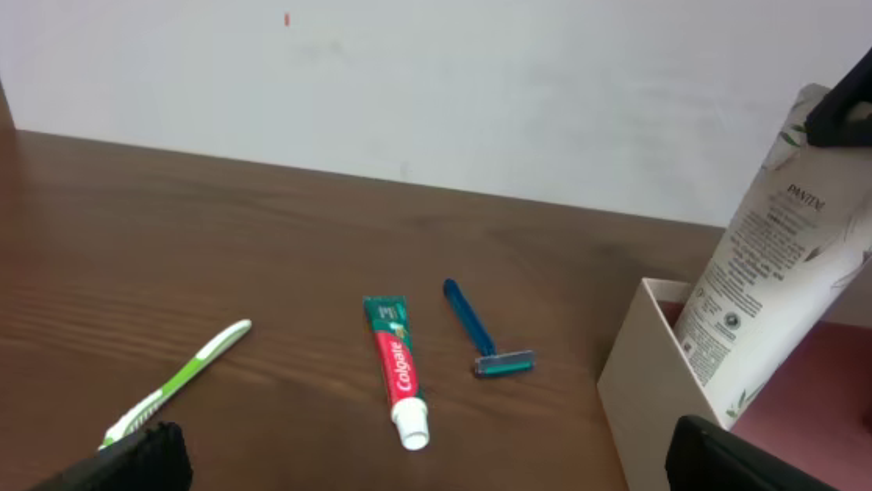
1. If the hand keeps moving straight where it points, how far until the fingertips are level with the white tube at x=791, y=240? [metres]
0.134 metres ahead.
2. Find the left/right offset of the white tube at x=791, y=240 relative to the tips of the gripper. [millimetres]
165 millimetres to the right or so.
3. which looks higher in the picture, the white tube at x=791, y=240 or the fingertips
In the picture, the white tube at x=791, y=240 appears higher than the fingertips.
